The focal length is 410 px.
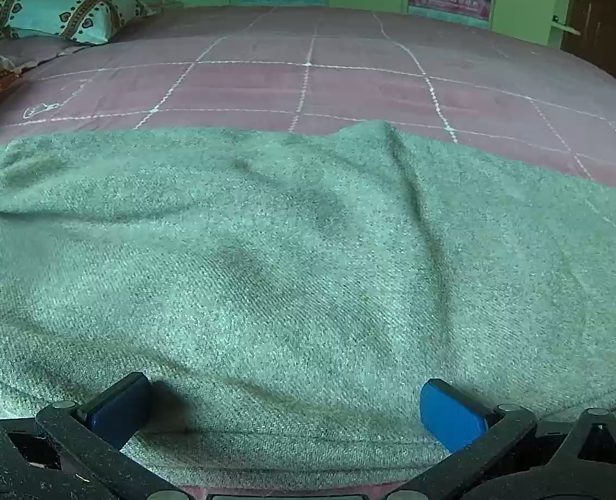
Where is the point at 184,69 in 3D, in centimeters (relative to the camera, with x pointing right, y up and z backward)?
(-15.9, 24.2, -48.6)

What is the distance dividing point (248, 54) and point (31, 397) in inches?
20.80

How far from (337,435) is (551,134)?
427 mm

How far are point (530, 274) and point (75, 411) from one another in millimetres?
219

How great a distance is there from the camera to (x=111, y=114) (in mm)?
378

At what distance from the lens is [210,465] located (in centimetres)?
12.1

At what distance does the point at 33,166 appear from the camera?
0.219 meters

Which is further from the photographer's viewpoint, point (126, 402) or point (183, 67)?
point (183, 67)

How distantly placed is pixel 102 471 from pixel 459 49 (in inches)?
33.44

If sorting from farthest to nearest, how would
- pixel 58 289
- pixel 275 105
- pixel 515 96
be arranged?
pixel 515 96 > pixel 275 105 > pixel 58 289

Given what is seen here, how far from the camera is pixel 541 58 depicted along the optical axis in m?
0.837

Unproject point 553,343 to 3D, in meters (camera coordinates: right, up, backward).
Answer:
(0.117, -0.041, -0.165)

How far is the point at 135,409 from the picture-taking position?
114 mm

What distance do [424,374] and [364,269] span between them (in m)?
0.064

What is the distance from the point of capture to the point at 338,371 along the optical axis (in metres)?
0.154

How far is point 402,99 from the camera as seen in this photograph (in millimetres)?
421

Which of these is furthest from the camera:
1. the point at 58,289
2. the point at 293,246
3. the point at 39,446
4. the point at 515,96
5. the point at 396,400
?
the point at 515,96

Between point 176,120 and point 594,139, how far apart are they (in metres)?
0.484

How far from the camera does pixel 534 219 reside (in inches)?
9.73

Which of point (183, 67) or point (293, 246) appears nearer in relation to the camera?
point (293, 246)

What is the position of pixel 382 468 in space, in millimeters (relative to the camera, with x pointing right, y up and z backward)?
(26, -74, -124)

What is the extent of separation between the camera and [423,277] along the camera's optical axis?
0.196m

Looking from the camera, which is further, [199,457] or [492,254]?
[492,254]
